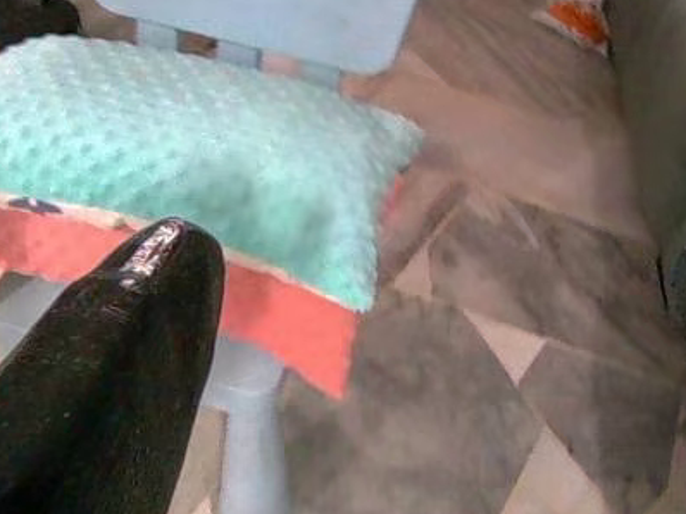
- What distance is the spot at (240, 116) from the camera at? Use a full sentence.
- The estimated depth of the spot at (240, 116) from the camera is 25.8 inches.
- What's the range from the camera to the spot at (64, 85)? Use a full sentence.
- Measured from the camera, the spot at (64, 85) is 26.1 inches away.
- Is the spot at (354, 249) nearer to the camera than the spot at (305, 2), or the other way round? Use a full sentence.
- Of the spot at (354, 249) and the spot at (305, 2), the one nearer the lens is the spot at (354, 249).
